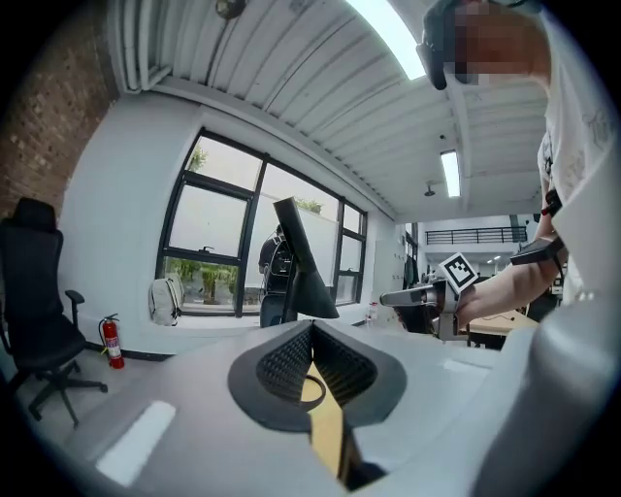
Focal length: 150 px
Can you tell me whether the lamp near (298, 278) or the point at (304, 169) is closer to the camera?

the lamp near (298, 278)

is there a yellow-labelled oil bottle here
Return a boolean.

false

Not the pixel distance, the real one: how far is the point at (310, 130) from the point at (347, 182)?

1.18 metres

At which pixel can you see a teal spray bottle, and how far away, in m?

not visible

